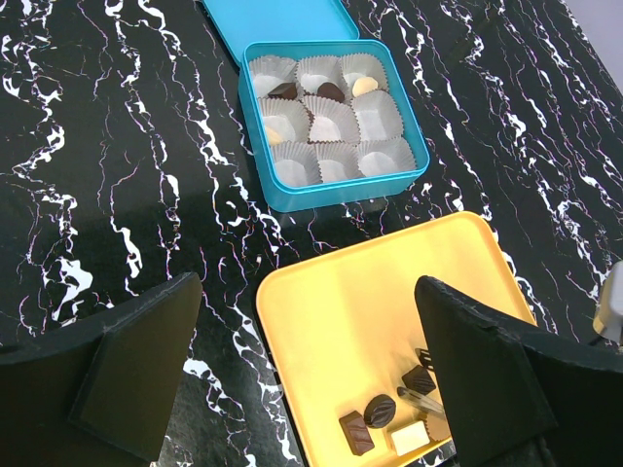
How far forward, along the gripper's axis, is the chocolate at 380,413 from the tips of the jaws? A rough figure will do.
=> 1 inch.
How far forward, along the gripper's axis, is the orange tray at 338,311 from the tips of the jaws? A rough figure will do.
=> 5 inches.
To get my fingers lined up with the chocolate at 380,413, which way and how far do I move sideways? A rough figure will do.
=> Right by 3 inches.
Tell me the sideways distance I'd have to cover to line up with the orange tray. A rough figure will do.
=> Right by 1 inch.
